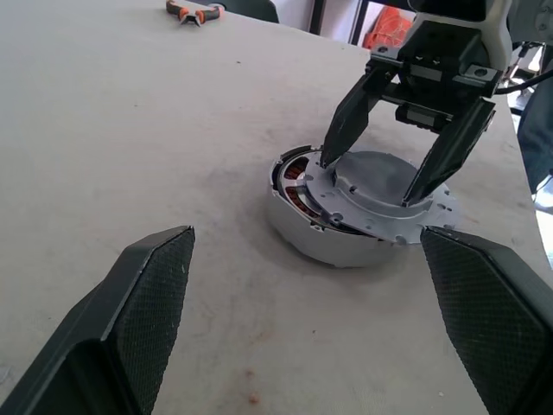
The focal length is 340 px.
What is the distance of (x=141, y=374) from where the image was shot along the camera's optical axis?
0.214ft

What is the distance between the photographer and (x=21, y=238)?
18.3 cm

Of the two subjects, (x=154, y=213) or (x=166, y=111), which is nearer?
(x=154, y=213)

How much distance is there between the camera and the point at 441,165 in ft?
0.580

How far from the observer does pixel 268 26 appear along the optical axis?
1.994ft

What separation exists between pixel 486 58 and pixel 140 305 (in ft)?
0.726

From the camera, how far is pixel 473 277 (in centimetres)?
7.5

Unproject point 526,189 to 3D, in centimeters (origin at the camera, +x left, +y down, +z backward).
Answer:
(-23.8, -1.8, -31.6)

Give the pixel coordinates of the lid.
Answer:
(380, 189)

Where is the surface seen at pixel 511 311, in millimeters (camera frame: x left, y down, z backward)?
(-45, 20, -63)

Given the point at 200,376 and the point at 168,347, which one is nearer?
the point at 168,347

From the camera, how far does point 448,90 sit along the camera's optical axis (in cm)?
19.7

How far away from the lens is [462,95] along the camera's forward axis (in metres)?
0.193

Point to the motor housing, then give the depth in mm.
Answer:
[297,213], 189 mm

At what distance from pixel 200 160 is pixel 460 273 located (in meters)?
0.215

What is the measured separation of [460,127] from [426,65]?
42mm

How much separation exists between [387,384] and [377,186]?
104 millimetres

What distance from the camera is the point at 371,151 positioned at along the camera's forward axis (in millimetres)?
224

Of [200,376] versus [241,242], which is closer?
[200,376]
